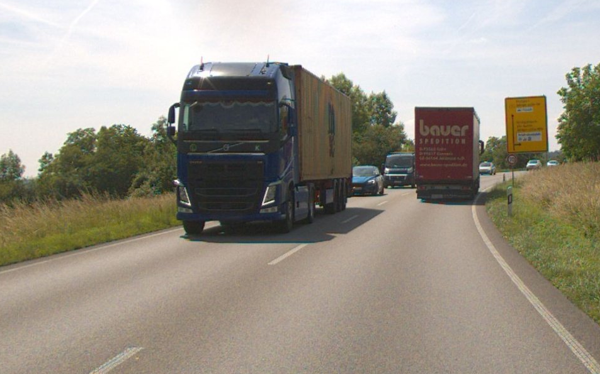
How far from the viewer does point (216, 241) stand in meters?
21.5

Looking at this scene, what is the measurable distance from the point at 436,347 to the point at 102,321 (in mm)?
3611

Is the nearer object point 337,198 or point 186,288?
point 186,288

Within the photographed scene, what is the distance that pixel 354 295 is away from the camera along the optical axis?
1239 cm

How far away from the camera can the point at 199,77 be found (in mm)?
24848

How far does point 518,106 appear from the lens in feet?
199

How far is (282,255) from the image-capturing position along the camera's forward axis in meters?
17.9

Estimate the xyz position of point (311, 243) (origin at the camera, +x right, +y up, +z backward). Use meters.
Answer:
(0.23, -1.08, -20.31)

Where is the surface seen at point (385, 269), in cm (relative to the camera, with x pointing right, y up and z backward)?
(129, -119, -1525)

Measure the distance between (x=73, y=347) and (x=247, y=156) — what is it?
50.0ft

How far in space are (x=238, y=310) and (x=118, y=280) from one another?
3.64 meters

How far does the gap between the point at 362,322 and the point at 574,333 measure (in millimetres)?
2134

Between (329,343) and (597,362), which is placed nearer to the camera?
(597,362)

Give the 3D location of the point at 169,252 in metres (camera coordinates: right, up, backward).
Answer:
(-2.36, -1.13, -18.98)

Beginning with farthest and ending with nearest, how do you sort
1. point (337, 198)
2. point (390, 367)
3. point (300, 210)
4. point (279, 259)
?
point (337, 198) > point (300, 210) > point (279, 259) > point (390, 367)

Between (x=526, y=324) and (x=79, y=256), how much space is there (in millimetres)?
10731

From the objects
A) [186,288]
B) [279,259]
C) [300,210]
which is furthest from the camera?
[300,210]

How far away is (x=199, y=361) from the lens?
8.25m

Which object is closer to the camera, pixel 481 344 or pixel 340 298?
pixel 481 344

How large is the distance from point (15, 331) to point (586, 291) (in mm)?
6454

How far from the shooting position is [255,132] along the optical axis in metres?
24.0

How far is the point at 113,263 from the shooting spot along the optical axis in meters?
17.1

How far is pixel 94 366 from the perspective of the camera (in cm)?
807
